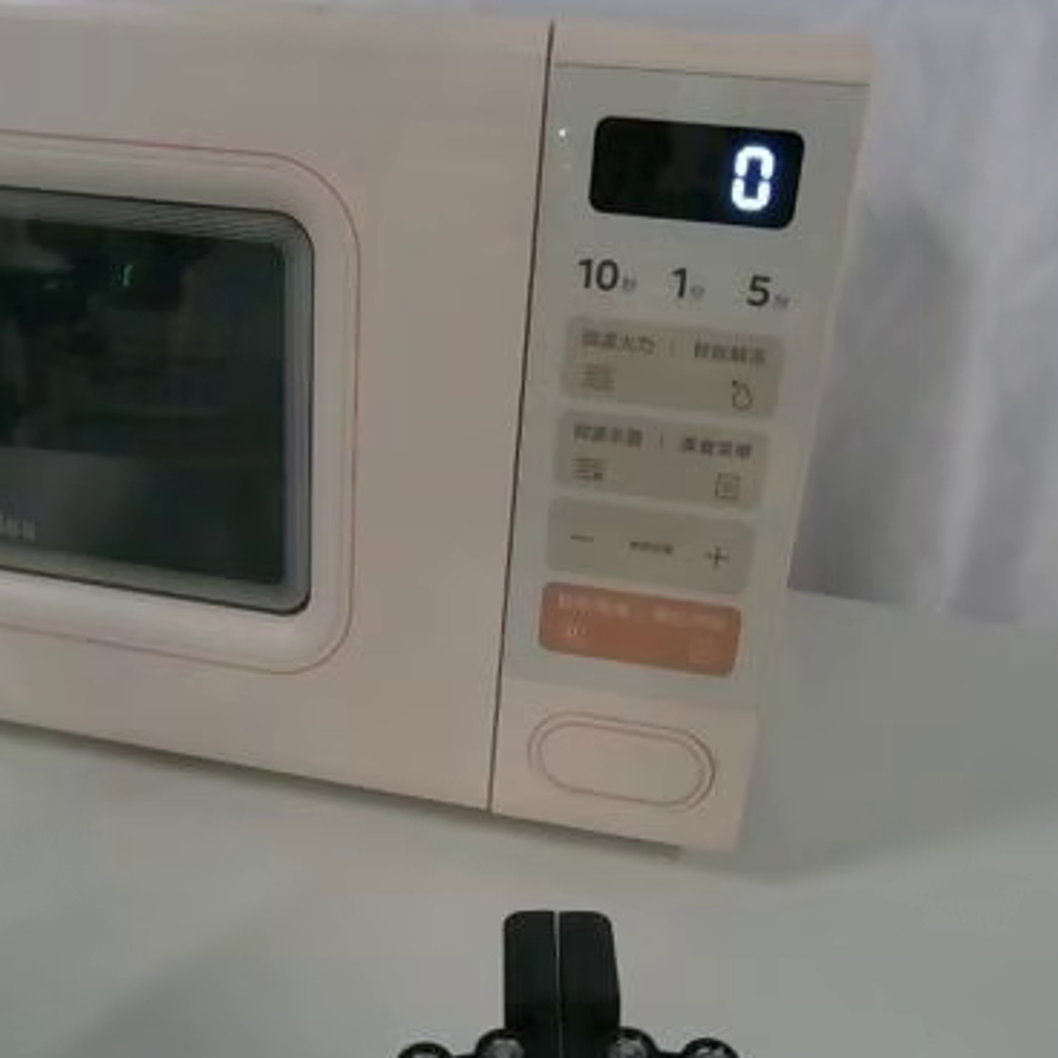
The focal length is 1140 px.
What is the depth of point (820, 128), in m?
0.280
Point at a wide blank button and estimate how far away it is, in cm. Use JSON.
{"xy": [624, 759], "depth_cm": 35.7}
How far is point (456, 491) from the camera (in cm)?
33.6
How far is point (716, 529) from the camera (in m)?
0.323
